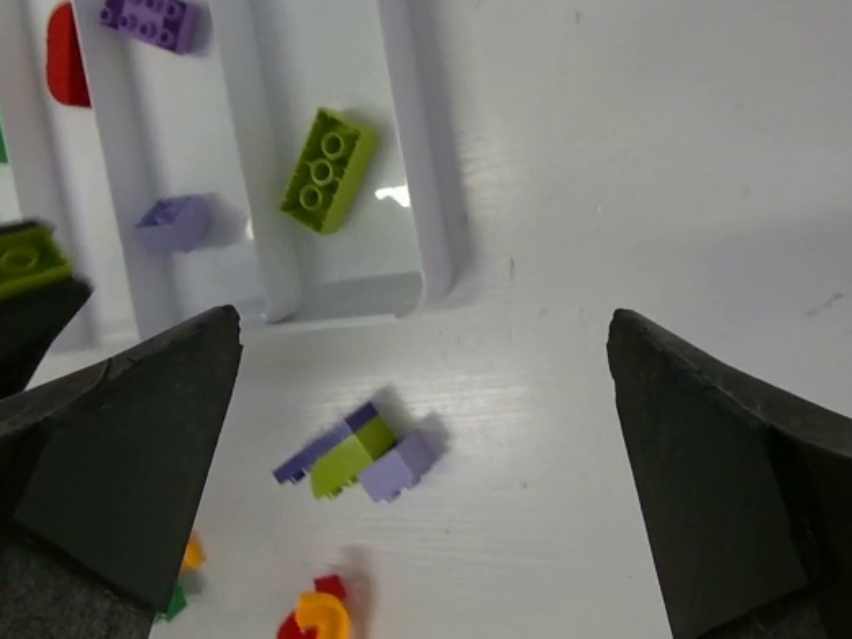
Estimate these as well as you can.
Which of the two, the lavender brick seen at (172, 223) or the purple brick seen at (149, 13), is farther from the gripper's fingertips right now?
The purple brick
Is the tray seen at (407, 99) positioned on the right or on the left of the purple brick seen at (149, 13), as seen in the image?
Right
